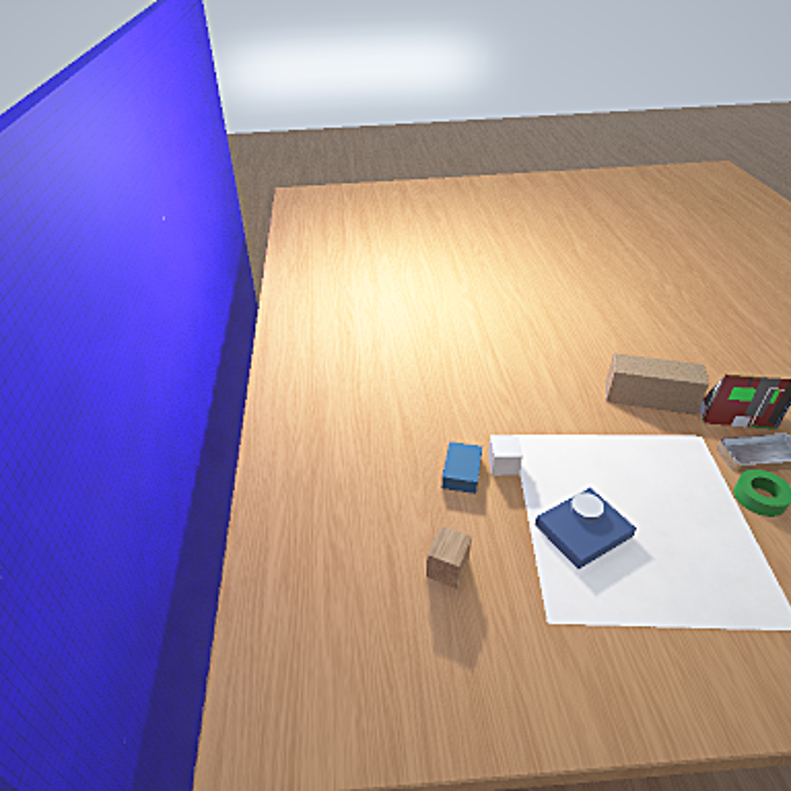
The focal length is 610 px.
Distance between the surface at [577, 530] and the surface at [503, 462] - 120 millimetres
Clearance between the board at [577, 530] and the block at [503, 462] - 69 millimetres
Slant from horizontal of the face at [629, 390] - 90°
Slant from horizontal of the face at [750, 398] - 90°
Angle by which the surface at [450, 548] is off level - 1°
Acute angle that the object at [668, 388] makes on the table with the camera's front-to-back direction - 76°
